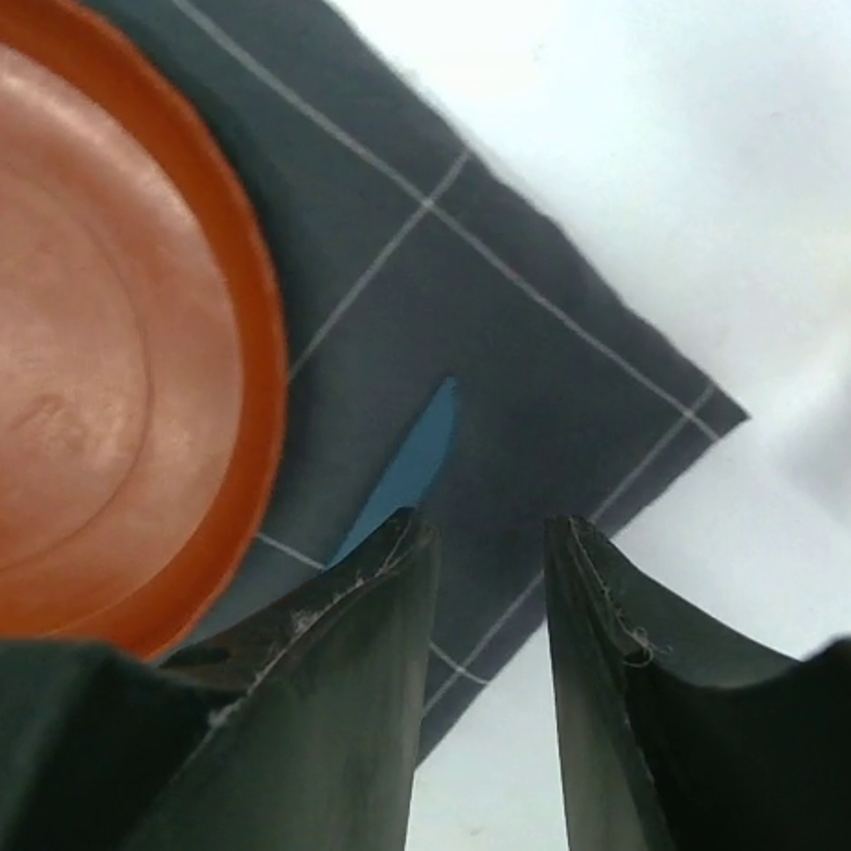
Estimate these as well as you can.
- What's the fingertip-to-target distance if the target is the plate seen at 65,331, in centimetres?
- Something like 11.0 cm.
